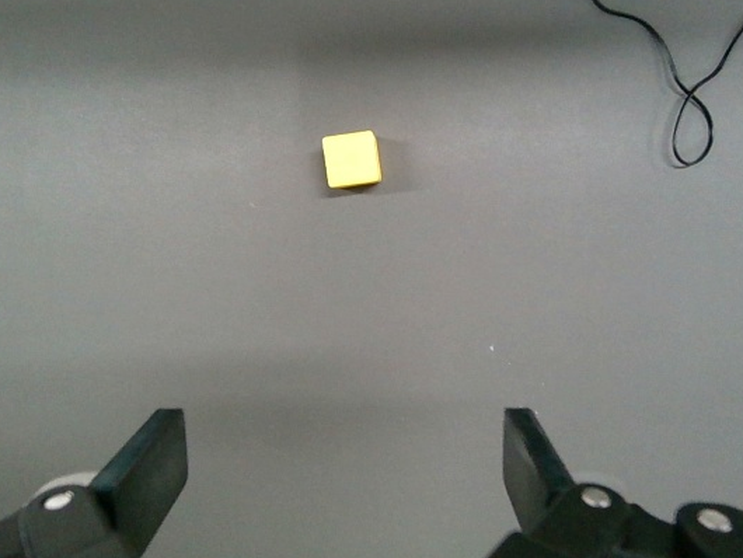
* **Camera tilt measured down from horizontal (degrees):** 81
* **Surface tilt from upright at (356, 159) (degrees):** 87
